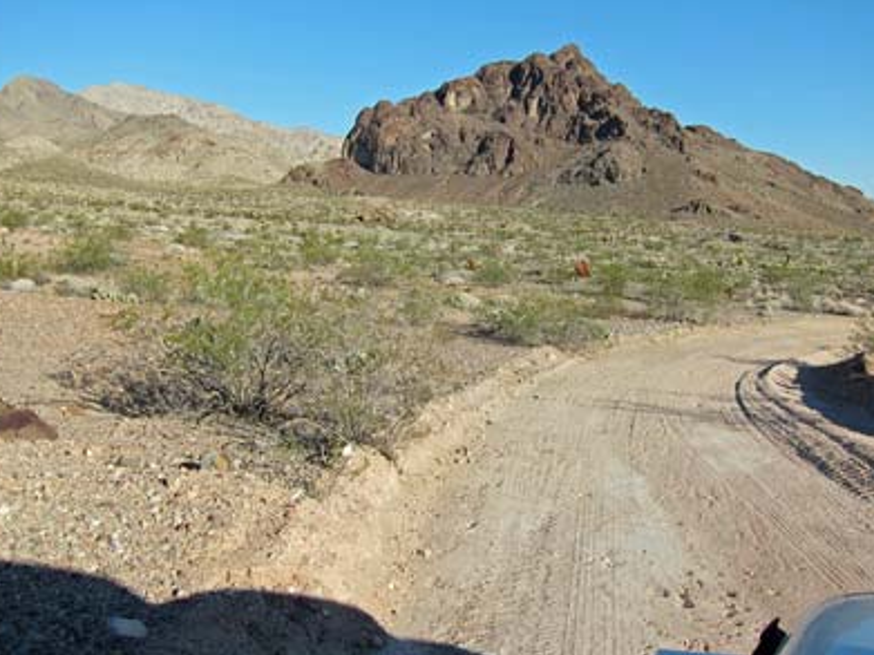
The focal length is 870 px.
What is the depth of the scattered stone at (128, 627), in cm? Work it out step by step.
Endpoints: (107, 625), (148, 631)
True size ≈ 20.2 cm
Size in the image = √((148 - 107)² + (631 - 625)²) = 41 px
Distance from the camera = focal length × true size / size in the image = 870 × 20.2 / 41 = 428.6 cm
